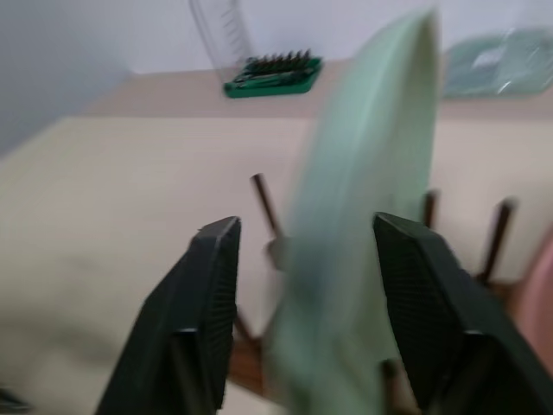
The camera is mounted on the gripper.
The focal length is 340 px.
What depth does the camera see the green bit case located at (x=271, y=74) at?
59.2cm
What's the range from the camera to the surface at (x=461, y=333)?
5.9cm
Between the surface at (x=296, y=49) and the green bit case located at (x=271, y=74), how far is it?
8.9cm
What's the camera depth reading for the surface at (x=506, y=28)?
47.6cm
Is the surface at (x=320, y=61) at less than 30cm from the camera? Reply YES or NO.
NO
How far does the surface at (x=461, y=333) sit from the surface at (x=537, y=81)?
47.0cm
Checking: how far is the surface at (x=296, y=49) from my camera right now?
63.4cm
